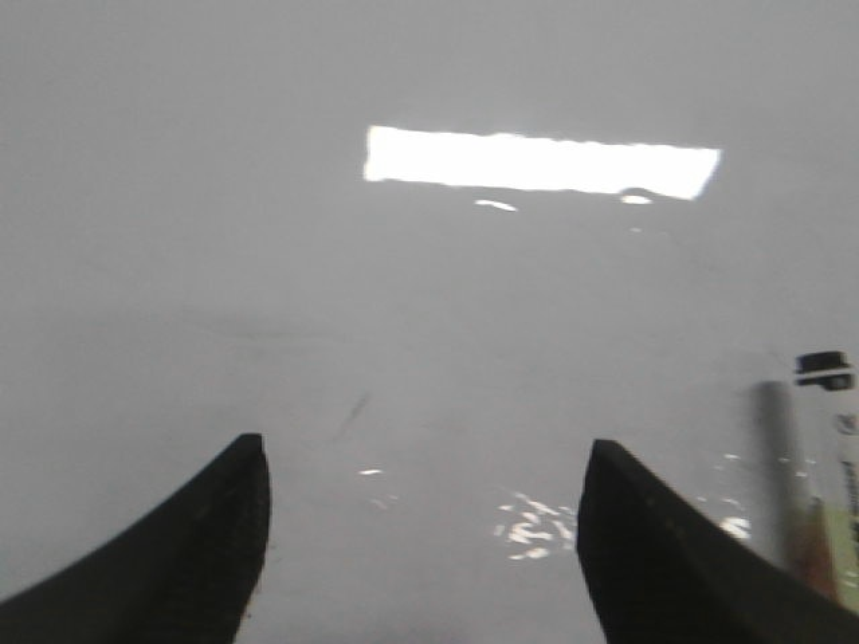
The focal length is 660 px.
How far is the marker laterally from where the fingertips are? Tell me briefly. The side-to-side move that centers the gripper on the marker is 11.8cm right.
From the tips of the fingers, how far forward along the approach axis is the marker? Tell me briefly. Only counting the approach direction, the marker is forward of the fingertip plane by 7.4cm.
